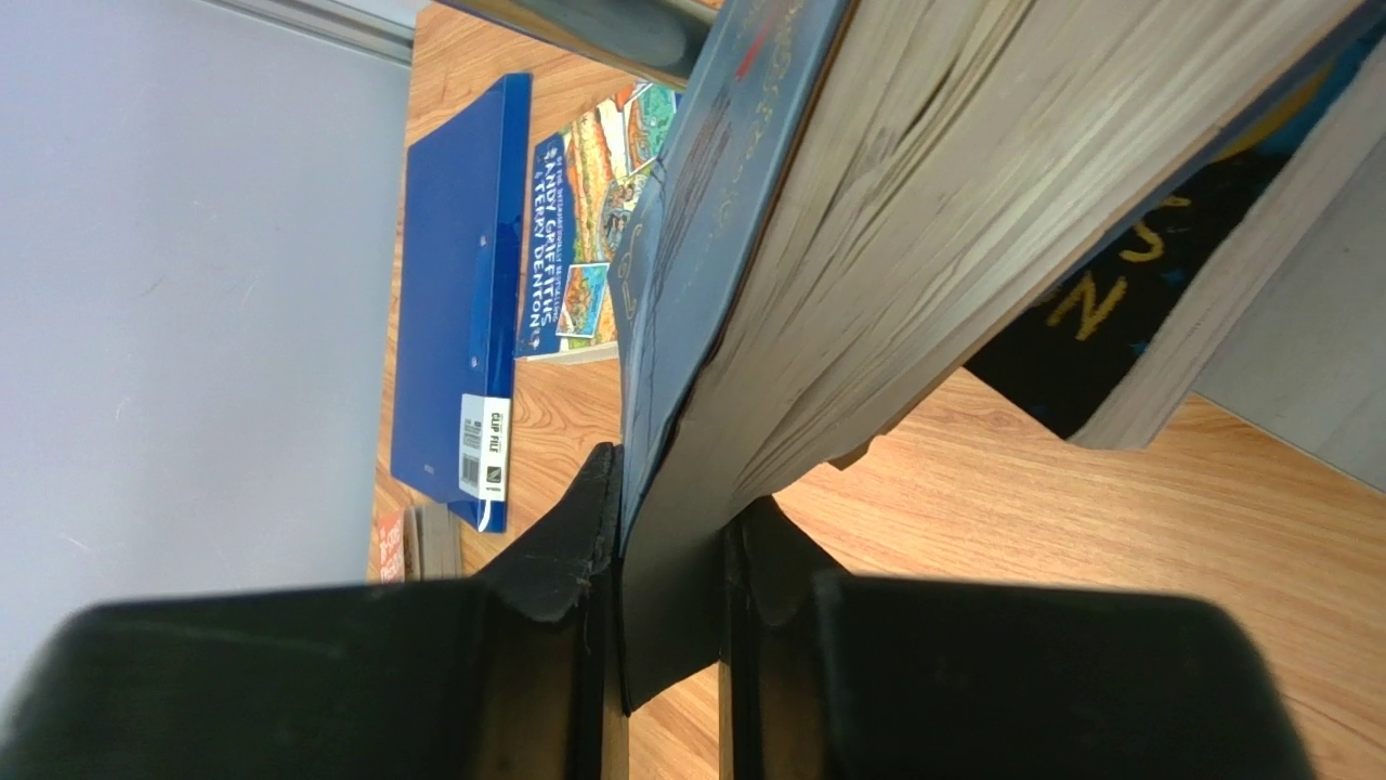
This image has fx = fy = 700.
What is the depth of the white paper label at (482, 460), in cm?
48.0
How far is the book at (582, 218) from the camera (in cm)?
36.0
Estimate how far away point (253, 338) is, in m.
0.685
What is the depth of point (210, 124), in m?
0.633
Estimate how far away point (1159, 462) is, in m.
0.186
